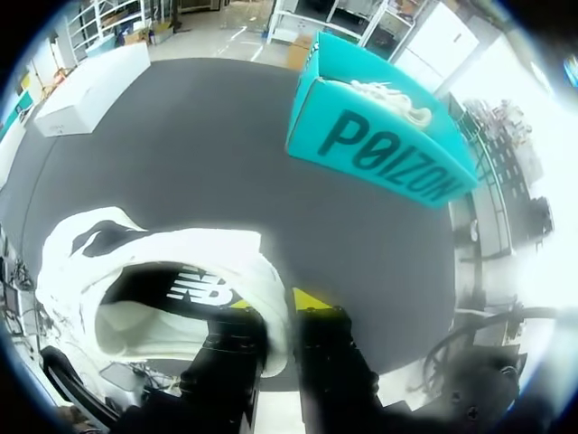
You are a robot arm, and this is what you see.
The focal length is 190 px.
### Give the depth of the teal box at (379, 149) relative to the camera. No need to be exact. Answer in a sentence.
The depth is 10 inches.

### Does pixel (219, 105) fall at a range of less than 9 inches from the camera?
no

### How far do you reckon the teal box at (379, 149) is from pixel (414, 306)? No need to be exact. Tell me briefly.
approx 12 inches

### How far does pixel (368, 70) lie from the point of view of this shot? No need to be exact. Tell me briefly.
About 13 inches.

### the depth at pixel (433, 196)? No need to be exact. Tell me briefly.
Roughly 13 inches.

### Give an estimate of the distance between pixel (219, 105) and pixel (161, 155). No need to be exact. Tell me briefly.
About 6 inches apart.

